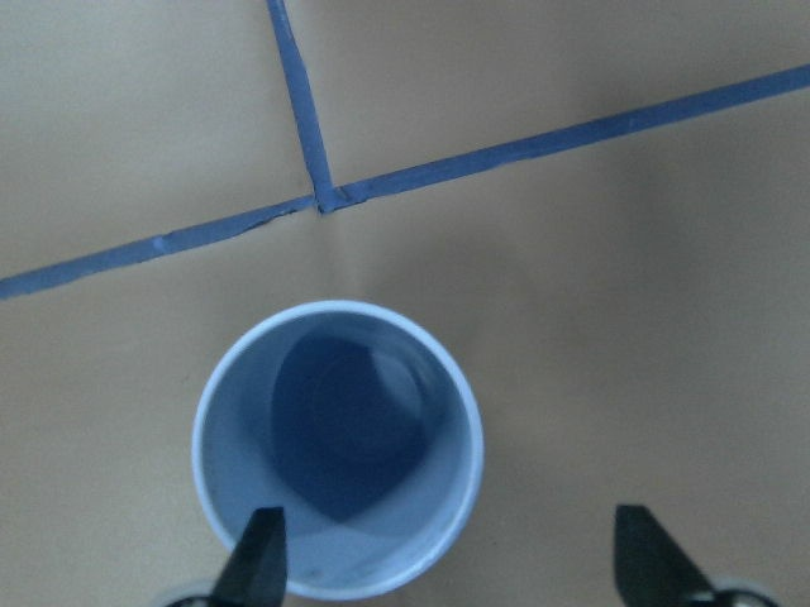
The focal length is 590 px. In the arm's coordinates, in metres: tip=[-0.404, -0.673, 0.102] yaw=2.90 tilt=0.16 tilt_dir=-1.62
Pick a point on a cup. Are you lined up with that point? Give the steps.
Cup: pixel (338, 417)
Going straight down, the gripper lands at: (453, 515)
Gap right in the image ~ -0.047 m
Gap up in the image ~ 0.013 m
Image right, in the arm's axes = (cos(yaw), sin(yaw)) = (cos(2.90), sin(2.90)) = (-0.971, 0.239)
Image up, in the arm's axes = (-sin(yaw), cos(yaw)) = (-0.239, -0.971)
Move = gap right * image right + gap up * image up = -0.047 * (-0.971, 0.239) + 0.013 * (-0.239, -0.971) = (0.043, -0.024) m
Target = tip + move = (-0.404, -0.673) + (0.043, -0.024) = (-0.361, -0.697) m
Distance to move = sqrt(0.043**2 + (-0.024)**2) = 0.049 m
Lined up (within 0.02 m)? 0.049 >= 0.02, so no
